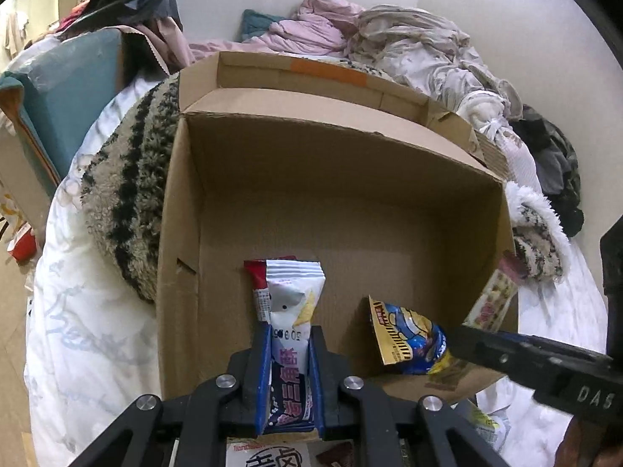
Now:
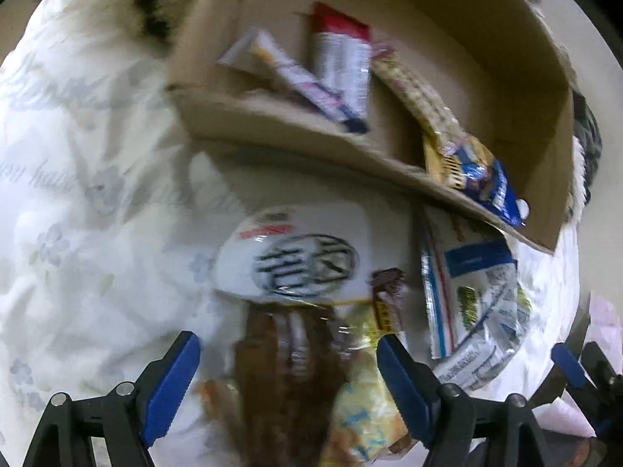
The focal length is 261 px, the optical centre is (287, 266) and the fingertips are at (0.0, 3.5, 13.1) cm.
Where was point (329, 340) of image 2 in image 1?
out of view
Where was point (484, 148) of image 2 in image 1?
[423, 318]
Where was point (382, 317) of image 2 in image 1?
out of view
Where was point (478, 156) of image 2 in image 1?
[419, 327]
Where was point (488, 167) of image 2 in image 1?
[429, 333]
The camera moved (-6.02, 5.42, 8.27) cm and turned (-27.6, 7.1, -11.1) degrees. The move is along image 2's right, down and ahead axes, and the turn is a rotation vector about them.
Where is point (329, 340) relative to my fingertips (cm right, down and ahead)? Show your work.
In image 1: out of view, so can't triangulate
Depth by eye ≈ 11.0 cm
Right of the camera ≈ 1.8 cm
Down from the camera ≈ 3.3 cm
Offset = (right, down, depth) − fingertips = (1.8, 3.3, 11.0) − (0.0, 3.5, 13.1) = (1.8, -0.2, -2.1) cm
Between the fingers? yes
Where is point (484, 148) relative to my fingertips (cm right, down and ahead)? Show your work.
In image 1: (423, 318)
Lens distortion: too large to triangulate
Depth by eye ≈ 14.5 cm
Right of the camera ≈ 15.5 cm
Down from the camera ≈ -9.3 cm
Offset = (right, down, depth) − fingertips = (15.5, -9.3, 14.5) − (0.0, 3.5, 13.1) = (15.5, -12.8, 1.4) cm
Between the fingers? no
